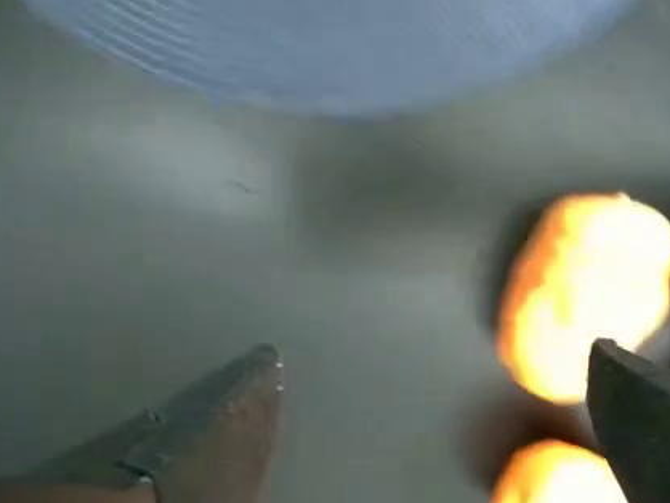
width of the orange toy fruit seen at 597,268?
Answer: That'd be about 6.2 cm.
In the real world, how long is the orange toy fruit seen at 597,268?
Answer: I'd put the orange toy fruit seen at 597,268 at 8.9 cm.
Depth estimate for the orange toy fruit seen at 597,268, please.
Answer: The orange toy fruit seen at 597,268 sits about 20.2 cm away.
